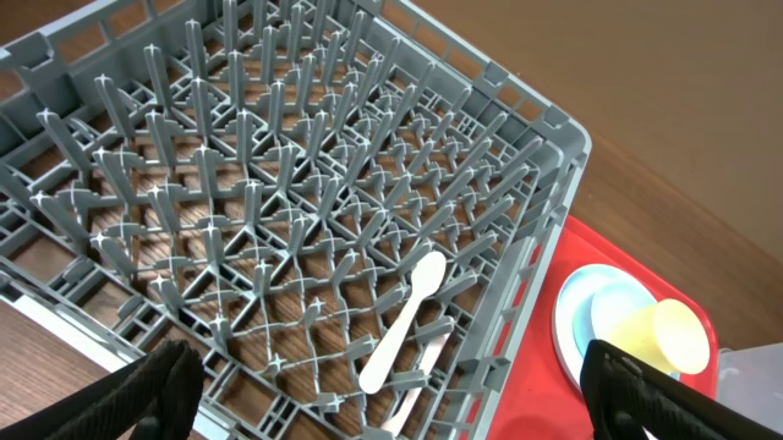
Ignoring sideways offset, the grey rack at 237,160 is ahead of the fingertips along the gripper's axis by 34 cm.
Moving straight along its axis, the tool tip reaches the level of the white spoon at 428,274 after 27 cm.
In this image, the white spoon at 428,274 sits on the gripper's right.
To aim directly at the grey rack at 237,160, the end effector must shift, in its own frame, down.
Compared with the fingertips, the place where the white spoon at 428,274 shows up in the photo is higher.
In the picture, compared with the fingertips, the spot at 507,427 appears lower.
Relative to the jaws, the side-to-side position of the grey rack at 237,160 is 16 cm to the left.
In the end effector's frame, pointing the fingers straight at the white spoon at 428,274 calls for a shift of 4 cm to the right and 16 cm down.
